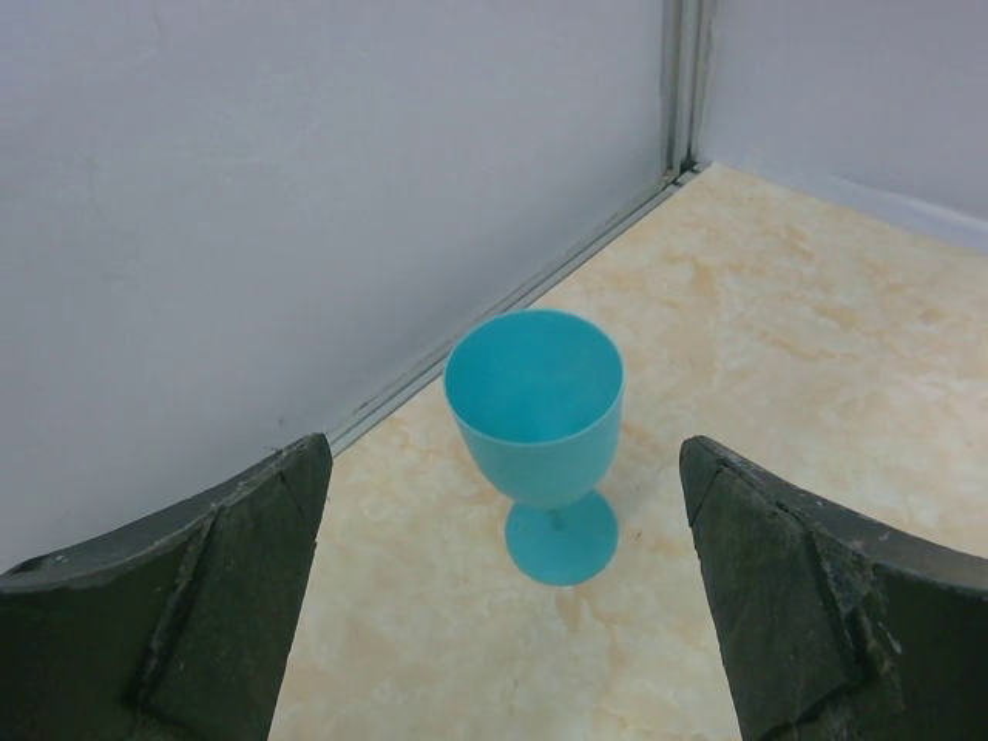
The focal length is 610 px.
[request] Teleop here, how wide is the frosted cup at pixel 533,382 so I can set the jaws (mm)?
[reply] I'd say 68 mm.
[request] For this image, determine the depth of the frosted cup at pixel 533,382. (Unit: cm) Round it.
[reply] The camera is 32 cm from the frosted cup at pixel 533,382.
